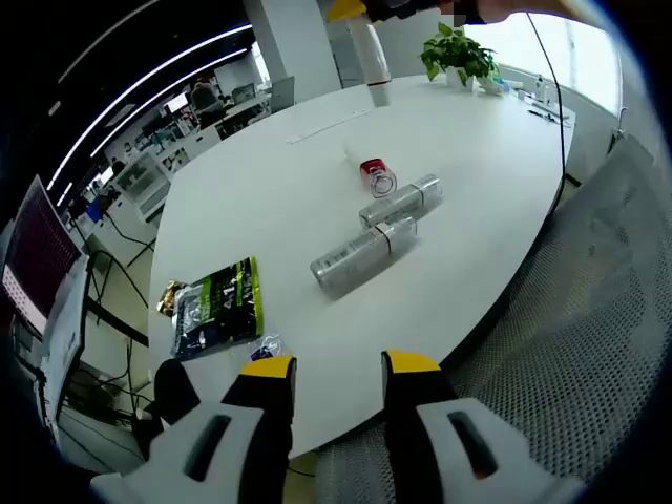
depth of point (422, 182)
Report lengths in cm.
26.7
Of point (408, 69) and point (433, 182), which is a longer way from the camera?
point (408, 69)
Determine whether point (267, 202) is located at a distance greater than 60cm from the camera. Write 1 for yes and 0 for no.
0
Point (486, 277) farther than point (366, 433) by, in cm?
5.4
What is the true 3D distance from point (366, 433) to point (433, 182), in cm?
29.3
